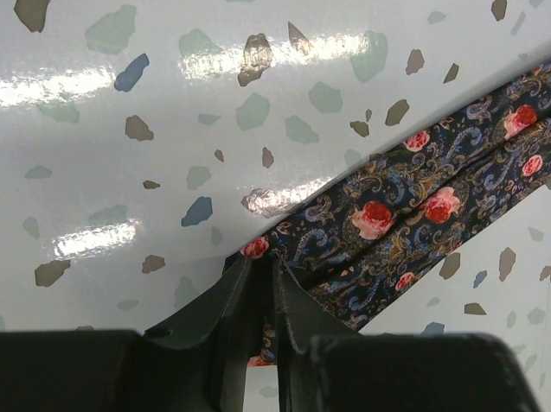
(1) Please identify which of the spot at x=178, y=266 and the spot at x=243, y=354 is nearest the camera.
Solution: The spot at x=243, y=354
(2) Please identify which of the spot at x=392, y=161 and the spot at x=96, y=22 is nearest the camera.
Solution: The spot at x=96, y=22
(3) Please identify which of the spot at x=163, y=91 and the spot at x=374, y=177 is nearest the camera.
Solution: The spot at x=163, y=91
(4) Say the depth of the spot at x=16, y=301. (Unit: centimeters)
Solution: ~13.4 cm
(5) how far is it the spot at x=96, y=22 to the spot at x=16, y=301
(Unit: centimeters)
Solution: ~11.1 cm
